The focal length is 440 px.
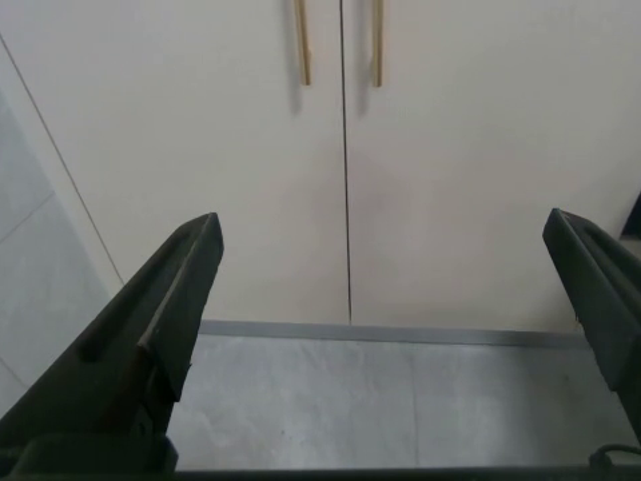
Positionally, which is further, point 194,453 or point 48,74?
point 194,453

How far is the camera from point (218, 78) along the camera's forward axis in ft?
1.763

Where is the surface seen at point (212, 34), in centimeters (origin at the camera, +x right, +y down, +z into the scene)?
(-11.9, -23.3, 50.4)

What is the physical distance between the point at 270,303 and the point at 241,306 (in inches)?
2.18

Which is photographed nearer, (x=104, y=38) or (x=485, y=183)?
(x=104, y=38)

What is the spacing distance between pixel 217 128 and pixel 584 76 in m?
0.453

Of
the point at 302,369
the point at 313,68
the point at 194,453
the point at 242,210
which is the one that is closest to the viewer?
the point at 313,68

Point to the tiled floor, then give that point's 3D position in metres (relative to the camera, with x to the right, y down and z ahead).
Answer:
(327, 400), at (0.017, 0.294, 0.799)

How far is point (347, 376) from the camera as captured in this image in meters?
0.828

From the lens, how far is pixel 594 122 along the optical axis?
20.22 inches

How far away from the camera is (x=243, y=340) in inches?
35.85

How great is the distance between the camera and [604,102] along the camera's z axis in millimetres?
496

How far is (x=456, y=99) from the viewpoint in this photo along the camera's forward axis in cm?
51.7

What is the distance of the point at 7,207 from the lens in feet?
1.977

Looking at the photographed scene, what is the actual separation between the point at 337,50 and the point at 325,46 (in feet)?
0.047

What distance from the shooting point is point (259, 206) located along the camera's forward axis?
2.137 ft

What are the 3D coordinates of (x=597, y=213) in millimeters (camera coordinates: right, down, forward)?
(400, -40, 593)

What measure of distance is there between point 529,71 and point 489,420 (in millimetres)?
579
